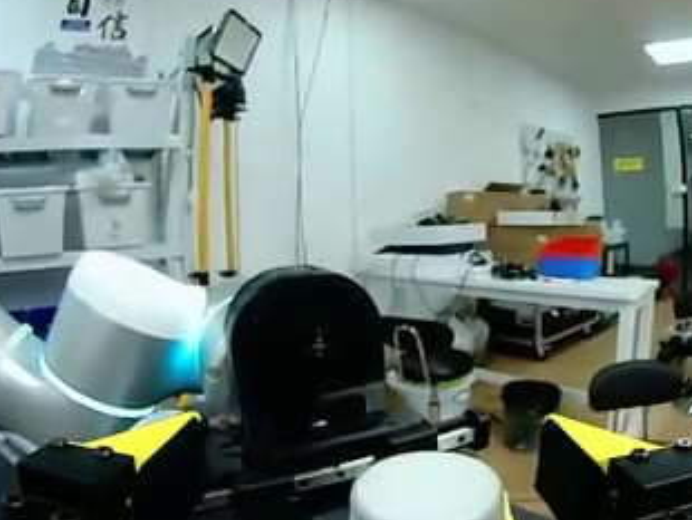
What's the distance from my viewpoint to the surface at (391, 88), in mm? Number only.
2565
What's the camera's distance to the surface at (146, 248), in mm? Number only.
1537
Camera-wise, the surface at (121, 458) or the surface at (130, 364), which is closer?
surface at (121, 458)
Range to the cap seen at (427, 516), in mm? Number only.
89
